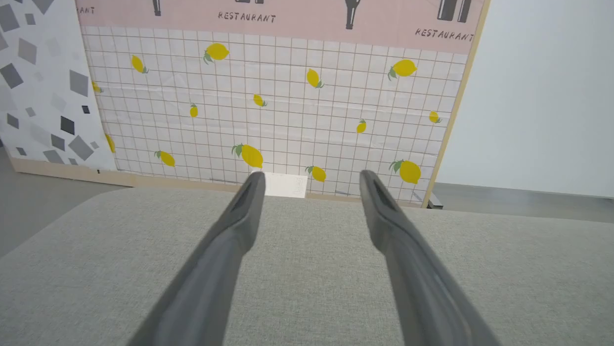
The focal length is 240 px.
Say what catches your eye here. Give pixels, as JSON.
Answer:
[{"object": "pink restaurant band", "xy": [293, 24]}]

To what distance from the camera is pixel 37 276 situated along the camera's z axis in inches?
9.44

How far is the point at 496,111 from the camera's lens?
3.103 feet

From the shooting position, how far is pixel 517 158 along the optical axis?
1.033 metres

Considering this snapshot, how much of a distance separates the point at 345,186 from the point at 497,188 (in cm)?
74.6

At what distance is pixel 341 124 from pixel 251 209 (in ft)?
2.525

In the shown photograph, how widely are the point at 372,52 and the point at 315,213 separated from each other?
578 mm

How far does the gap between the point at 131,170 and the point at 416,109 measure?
3.632 feet

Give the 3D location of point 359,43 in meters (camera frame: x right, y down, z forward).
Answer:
(0.156, -0.390, 0.705)

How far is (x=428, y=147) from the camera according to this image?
2.752 feet

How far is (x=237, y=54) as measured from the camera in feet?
2.401

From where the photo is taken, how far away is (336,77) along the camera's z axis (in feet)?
2.465

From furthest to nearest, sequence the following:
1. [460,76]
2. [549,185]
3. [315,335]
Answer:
[549,185] > [460,76] > [315,335]

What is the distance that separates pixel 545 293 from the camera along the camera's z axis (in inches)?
10.28

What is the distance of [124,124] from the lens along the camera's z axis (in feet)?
2.829

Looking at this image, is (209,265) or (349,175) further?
(349,175)

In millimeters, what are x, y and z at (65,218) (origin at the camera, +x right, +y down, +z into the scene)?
(-358, 68, 339)

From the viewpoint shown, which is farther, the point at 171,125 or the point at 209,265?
the point at 171,125
